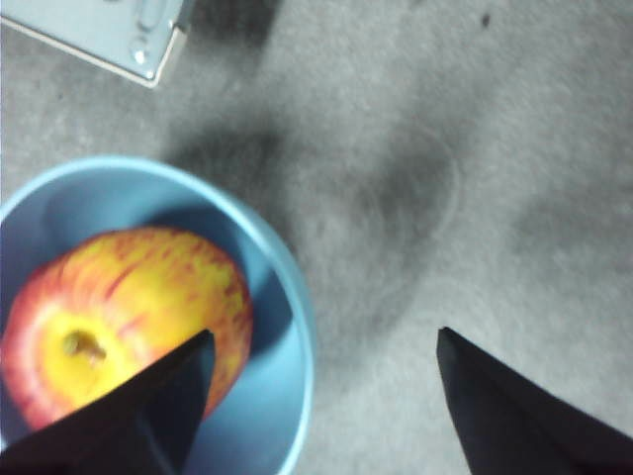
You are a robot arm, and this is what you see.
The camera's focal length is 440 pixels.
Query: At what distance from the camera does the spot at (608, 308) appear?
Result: 15.5 centimeters.
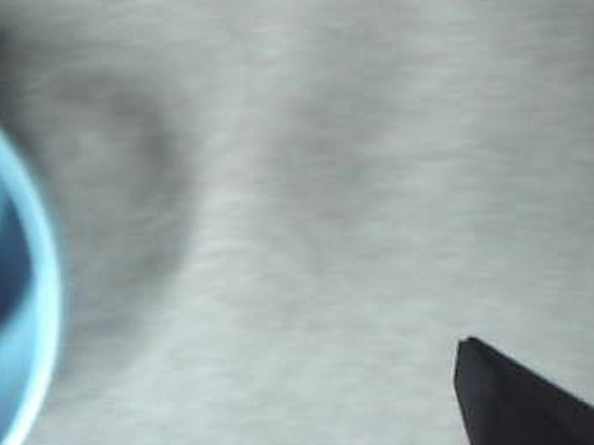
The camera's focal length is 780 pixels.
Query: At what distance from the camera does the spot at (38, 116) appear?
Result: 22.4 centimeters.
